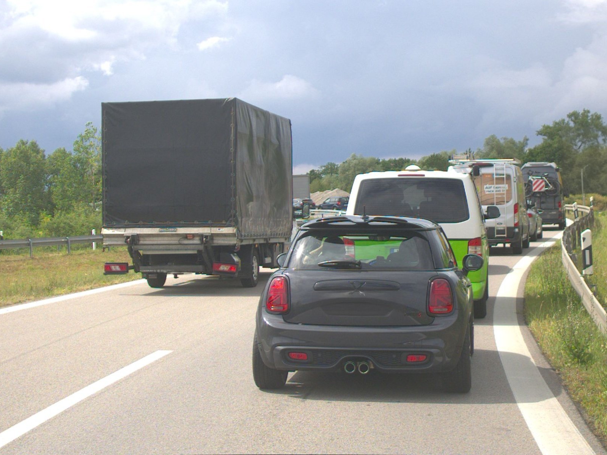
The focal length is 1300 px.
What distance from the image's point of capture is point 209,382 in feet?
36.5

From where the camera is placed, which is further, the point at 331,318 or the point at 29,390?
the point at 29,390

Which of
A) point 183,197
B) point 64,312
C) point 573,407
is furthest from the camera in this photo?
point 183,197

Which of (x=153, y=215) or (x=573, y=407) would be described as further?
(x=153, y=215)

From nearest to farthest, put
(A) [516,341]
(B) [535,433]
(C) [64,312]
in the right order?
1. (B) [535,433]
2. (A) [516,341]
3. (C) [64,312]

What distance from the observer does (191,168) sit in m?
21.0

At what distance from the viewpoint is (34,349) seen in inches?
541

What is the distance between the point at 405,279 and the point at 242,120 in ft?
37.2

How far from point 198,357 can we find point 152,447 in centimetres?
479

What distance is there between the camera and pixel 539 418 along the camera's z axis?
9.35 meters

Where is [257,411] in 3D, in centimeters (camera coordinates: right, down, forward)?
(-34, 135, 962)

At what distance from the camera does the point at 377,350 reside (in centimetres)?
983

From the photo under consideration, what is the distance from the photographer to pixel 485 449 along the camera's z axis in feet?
26.9

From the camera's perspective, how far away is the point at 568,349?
12.6 metres

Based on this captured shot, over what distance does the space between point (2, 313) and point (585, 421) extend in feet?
35.8

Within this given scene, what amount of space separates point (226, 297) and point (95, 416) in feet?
37.7

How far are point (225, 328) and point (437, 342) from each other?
6424mm

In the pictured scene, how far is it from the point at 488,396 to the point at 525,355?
2999 mm

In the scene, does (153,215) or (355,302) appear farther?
(153,215)

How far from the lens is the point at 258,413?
9.50 m

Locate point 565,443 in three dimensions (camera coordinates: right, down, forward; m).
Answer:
(1.68, 1.38, 8.36)

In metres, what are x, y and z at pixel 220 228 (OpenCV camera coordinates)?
(-1.35, 0.02, 21.10)

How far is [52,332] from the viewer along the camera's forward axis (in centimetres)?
1559
